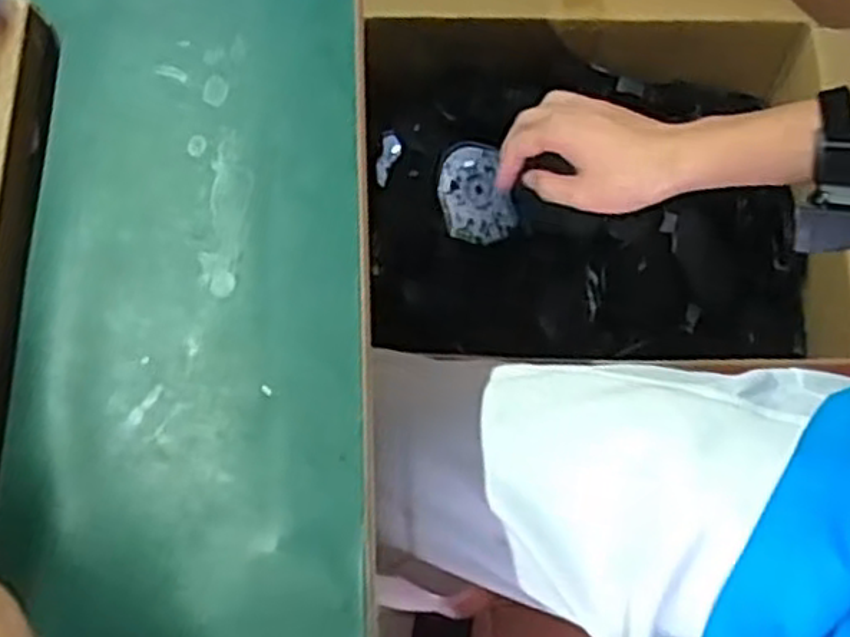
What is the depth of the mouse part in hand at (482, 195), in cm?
90.1
